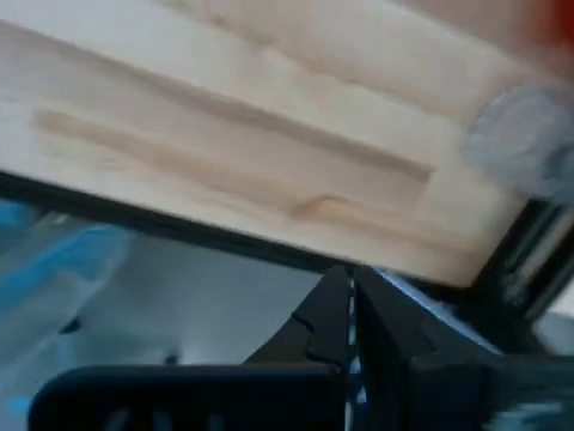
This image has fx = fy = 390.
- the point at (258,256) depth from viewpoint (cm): 31.2
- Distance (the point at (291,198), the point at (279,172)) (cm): 2.2
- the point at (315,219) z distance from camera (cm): 30.0
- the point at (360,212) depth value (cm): 29.8
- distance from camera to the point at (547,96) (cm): 26.0
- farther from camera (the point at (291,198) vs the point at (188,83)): point at (291,198)
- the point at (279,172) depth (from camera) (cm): 27.9
